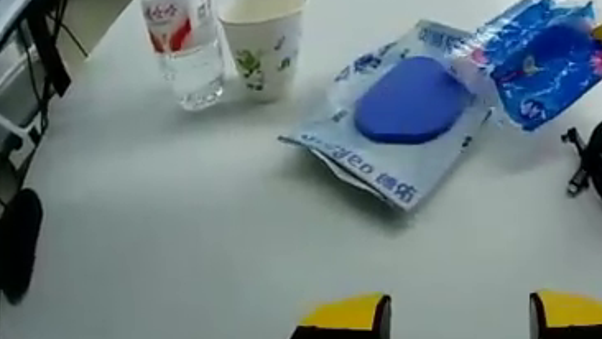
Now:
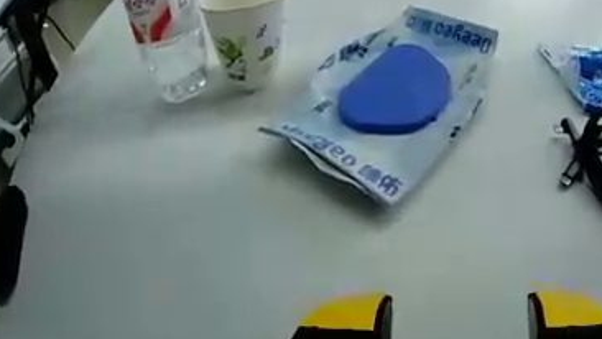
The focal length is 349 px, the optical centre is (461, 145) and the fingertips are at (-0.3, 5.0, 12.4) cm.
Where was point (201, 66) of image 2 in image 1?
[219, 76]
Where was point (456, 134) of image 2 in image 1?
[467, 144]
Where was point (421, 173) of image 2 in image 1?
[435, 181]
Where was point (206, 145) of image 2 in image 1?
[225, 153]
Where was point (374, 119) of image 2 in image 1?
[389, 129]
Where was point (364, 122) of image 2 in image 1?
[379, 132]
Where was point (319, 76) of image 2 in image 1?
[336, 87]
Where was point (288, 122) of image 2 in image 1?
[307, 131]
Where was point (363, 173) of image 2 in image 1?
[380, 181]
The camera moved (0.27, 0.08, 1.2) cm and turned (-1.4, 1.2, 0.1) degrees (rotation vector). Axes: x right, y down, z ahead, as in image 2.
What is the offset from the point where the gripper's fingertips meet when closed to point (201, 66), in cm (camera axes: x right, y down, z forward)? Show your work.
Same point in image 1: (219, 76)
Lens distortion: too large to triangulate
Estimated depth ≈ 22.0 cm
Right of the camera ≈ -21.1 cm
Down from the camera ≈ -6.4 cm
From the fingertips = (right, down, depth) − fingertips = (-21.1, -6.4, 22.0) − (-0.3, 5.0, 12.4) = (-20.8, -11.4, 9.6) cm
Is that point where the fingertips would close? no
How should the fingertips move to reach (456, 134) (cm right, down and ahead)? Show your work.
Same point in image 1: (467, 144)
Lens distortion: small
Without the rotation = (467, 144) rotated by (1.4, -1.2, -0.1) degrees = (460, 135)
Parallax in x = 460 − 456 = 4 px, too small to triangulate
Estimated depth ≈ 24.6 cm
Right of the camera = (x − centre x) × depth ÷ focal length = (456 − 461) × 24.6 ÷ 349 = -0.4 cm
Down from the camera = (y − centre y) × depth ÷ focal length = (134 − 145) × 24.6 ÷ 349 = -0.8 cm
From the fingertips = (right, down, depth) − fingertips = (-0.4, -0.8, 24.6) − (-0.3, 5.0, 12.4) = (-0.1, -5.8, 12.2) cm
Is that point where the fingertips would close? no
